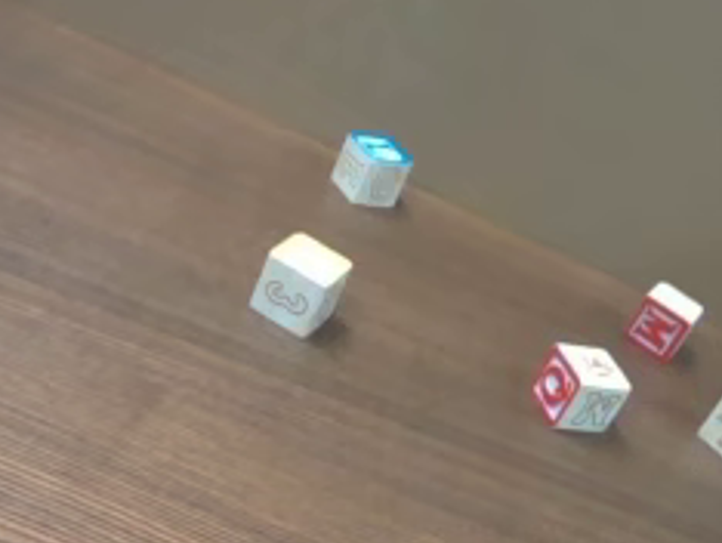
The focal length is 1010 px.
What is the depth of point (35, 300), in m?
0.388
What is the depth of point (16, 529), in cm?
29.8
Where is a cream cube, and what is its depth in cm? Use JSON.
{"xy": [303, 276], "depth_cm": 43.1}
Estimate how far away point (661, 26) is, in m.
0.573
